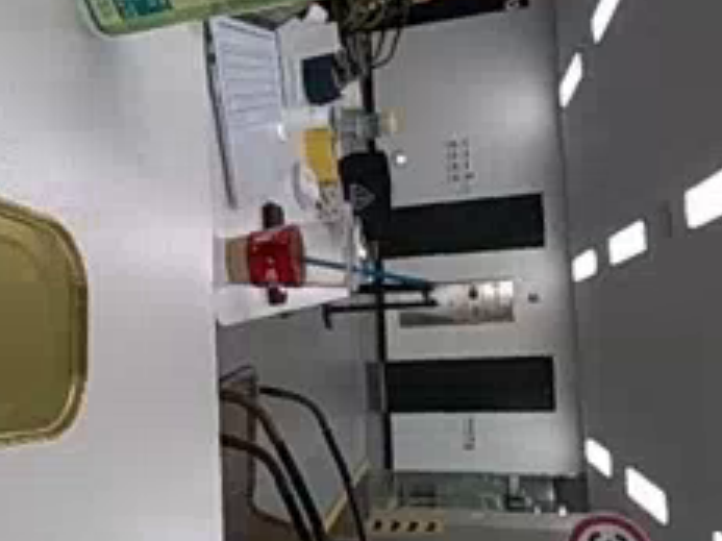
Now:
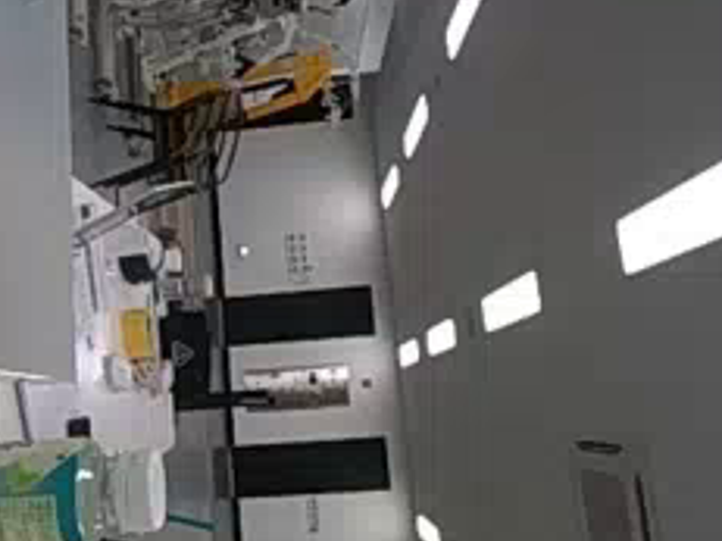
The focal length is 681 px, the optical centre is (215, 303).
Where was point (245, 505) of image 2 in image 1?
[398, 420]
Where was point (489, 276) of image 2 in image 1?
[697, 165]
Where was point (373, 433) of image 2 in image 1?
[539, 351]
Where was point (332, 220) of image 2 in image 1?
[501, 122]
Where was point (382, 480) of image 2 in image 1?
[547, 400]
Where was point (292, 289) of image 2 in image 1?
[452, 198]
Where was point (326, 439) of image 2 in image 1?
[486, 355]
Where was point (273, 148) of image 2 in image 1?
[436, 44]
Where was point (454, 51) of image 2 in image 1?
out of view
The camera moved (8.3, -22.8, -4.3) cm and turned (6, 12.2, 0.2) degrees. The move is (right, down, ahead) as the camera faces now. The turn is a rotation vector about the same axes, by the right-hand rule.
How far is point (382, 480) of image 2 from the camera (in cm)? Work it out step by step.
Same point in image 1: (547, 400)
Lens distortion: small
Corrected for the turn = (547, 400) rotated by (-6, -12.2, -0.2) degrees = (387, 463)
Parallax in y = 463 - 480 = -17 px
Pixels from centre = 463 - 303 = 160 px
Depth = (focal length * move down - pixels from centre * move ahead) / parallax = (681 * (-22.8) - 160 * (-4.3)) / (-17) = (-15526.8 - (-688)) / (-17) = -14838.8 / (-17) = 872.9 cm
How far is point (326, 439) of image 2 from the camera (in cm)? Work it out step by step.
Same point in image 1: (486, 355)
Lens distortion: small
Corrected for the turn = (486, 355) rotated by (-6, -12.2, -0.2) degrees = (332, 422)
Parallax in y = 422 - 439 = -17 px
Pixels from centre = 422 - 303 = 119 px
Depth = (focal length * move down - pixels from centre * move ahead) / parallax = (681 * (-22.8) - 119 * (-4.3)) / (-17) = (-15526.8 - (-511.7)) / (-17) = -15015.1 / (-17) = 883.2 cm
